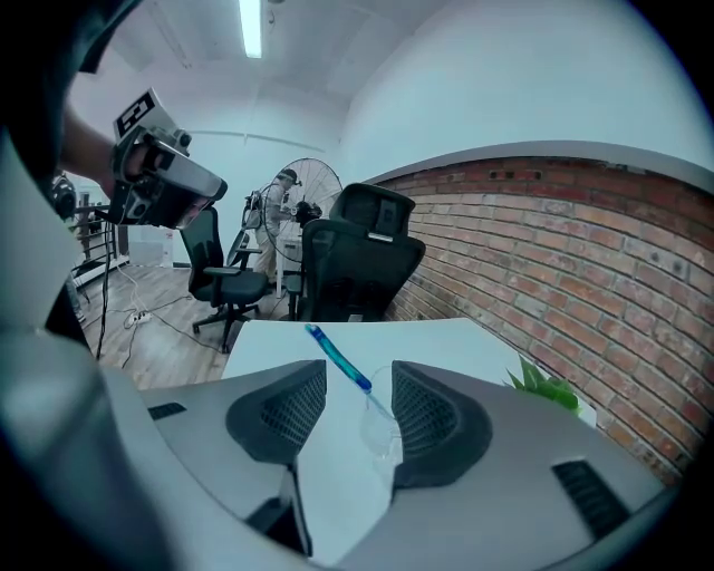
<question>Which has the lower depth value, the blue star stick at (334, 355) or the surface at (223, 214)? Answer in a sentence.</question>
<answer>The blue star stick at (334, 355) sits closer.</answer>
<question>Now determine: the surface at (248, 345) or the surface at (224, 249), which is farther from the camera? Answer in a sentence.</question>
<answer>The surface at (224, 249), it's more distant.</answer>
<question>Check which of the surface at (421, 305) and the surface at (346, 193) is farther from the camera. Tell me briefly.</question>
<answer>Probably the surface at (421, 305).</answer>
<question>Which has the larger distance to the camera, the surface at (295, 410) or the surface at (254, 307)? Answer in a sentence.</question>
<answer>That would be the surface at (254, 307).</answer>
